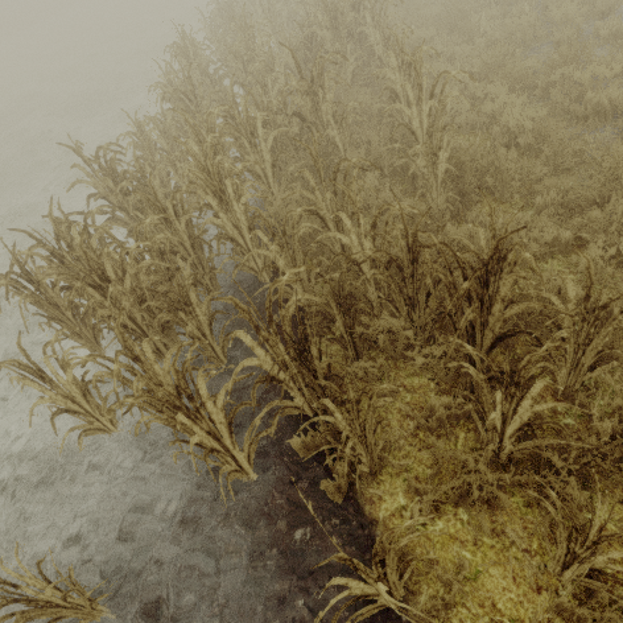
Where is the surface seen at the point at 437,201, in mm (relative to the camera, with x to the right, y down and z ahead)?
(1470, -1322, 5023)

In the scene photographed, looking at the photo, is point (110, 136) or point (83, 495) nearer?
point (83, 495)

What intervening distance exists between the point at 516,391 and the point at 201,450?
2924 mm

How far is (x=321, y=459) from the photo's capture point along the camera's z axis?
3870 millimetres

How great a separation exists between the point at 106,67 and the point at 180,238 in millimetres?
18191

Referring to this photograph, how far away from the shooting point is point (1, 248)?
27.2ft

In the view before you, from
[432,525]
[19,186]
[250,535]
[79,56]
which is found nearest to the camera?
[432,525]

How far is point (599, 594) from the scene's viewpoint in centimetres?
278

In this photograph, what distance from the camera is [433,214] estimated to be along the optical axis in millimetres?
5103

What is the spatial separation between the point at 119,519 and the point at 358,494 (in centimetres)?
225

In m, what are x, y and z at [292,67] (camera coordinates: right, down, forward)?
(-0.42, -5.20, 8.59)

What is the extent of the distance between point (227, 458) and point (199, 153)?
376 centimetres

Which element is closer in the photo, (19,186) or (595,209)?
(595,209)

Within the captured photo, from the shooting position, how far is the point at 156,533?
382 centimetres

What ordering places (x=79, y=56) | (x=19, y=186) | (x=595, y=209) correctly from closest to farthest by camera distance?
(x=595, y=209) → (x=19, y=186) → (x=79, y=56)

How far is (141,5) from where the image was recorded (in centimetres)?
3052

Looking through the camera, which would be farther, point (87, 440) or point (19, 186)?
point (19, 186)

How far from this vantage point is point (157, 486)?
410cm

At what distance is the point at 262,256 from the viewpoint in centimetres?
512

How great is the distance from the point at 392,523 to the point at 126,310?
3.20 m

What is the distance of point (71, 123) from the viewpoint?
43.1 ft

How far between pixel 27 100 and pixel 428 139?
20.0 meters
